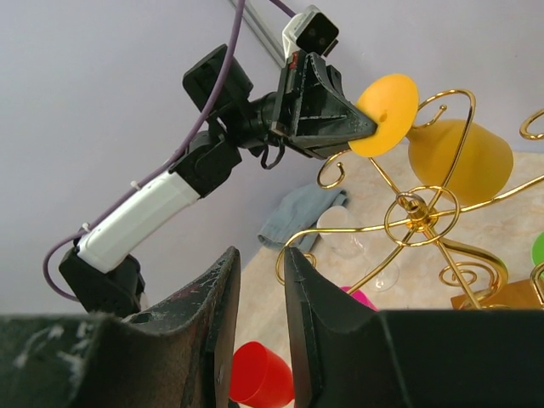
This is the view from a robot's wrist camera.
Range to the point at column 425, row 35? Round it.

0.58m.

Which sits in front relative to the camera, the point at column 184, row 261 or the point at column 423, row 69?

The point at column 423, row 69.

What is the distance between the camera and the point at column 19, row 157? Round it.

0.71m.

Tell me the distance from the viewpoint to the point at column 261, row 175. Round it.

0.98m.

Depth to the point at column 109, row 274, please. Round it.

0.48m.

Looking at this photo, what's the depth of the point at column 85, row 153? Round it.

0.76m.

